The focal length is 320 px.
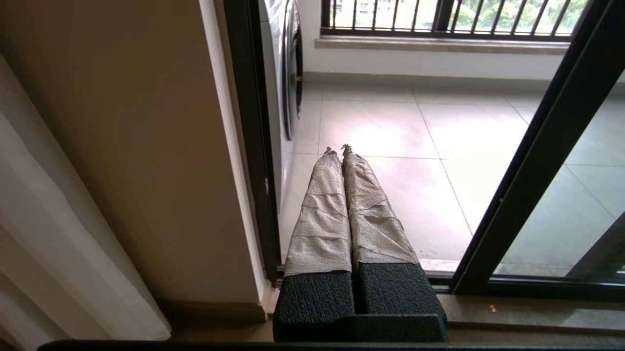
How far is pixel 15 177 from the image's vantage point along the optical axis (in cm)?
32.9

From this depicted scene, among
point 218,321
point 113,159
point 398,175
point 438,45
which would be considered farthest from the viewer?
point 438,45

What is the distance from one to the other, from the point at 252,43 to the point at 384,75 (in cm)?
185.9

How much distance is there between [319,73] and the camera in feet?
7.188

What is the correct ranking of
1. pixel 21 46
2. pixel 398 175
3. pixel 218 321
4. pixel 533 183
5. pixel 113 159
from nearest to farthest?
pixel 21 46 < pixel 113 159 < pixel 533 183 < pixel 218 321 < pixel 398 175

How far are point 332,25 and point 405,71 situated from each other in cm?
60.2

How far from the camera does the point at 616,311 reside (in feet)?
3.033

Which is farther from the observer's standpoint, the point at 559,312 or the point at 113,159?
the point at 559,312

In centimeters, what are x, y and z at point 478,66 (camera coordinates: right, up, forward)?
(105.9, 73.0, 200.4)

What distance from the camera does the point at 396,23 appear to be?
7.079 ft

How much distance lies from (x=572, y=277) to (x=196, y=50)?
3.849 feet

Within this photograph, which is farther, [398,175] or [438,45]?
[438,45]

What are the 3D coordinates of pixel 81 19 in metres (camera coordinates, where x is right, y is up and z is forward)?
(-0.249, 0.173, 0.335)

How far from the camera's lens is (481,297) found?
981mm

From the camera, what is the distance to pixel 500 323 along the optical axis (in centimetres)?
91.0

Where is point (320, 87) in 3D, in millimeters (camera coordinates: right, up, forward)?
(45, 611, 2066)

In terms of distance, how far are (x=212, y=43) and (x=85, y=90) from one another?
0.555 ft

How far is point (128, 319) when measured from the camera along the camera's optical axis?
58.6 centimetres

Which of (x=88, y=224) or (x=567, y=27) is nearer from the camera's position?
(x=88, y=224)

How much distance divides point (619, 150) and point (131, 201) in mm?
1971

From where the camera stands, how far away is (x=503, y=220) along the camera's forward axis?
741 millimetres

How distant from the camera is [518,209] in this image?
2.332ft

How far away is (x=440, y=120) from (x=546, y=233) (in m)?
0.809
